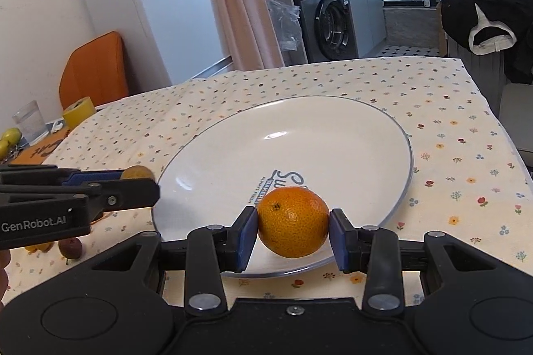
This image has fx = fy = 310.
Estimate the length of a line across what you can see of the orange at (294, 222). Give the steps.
True span ≈ 3.5 cm
Opposite edges: (291, 186), (297, 258)
Span in pixels = √((297 − 291)² + (258 − 186)²) = 72 px
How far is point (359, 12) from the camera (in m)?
2.110
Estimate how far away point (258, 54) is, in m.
1.293
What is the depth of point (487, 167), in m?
0.217
